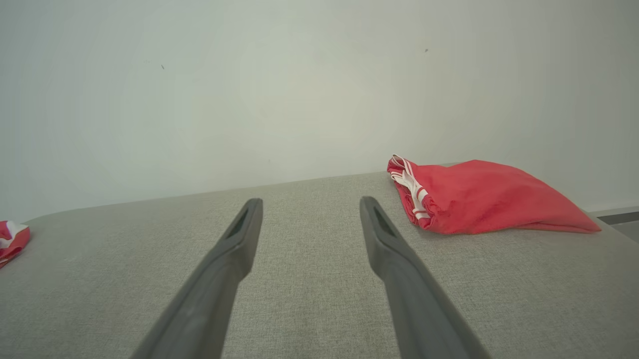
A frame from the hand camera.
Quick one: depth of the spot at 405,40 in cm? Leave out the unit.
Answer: 49.8
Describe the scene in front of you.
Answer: A crumpled red cloth with white stripes lies on a grey surface to the right, in front of a plain pale wall. Part of another red and white item shows at the left edge. My two gripper fingers reach into view from the bottom.
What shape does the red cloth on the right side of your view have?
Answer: It is a low, crumpled mound that tapers toward its right end.
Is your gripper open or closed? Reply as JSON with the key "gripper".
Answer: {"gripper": "open"}
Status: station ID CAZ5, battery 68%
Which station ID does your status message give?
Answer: Station ID CAZ5
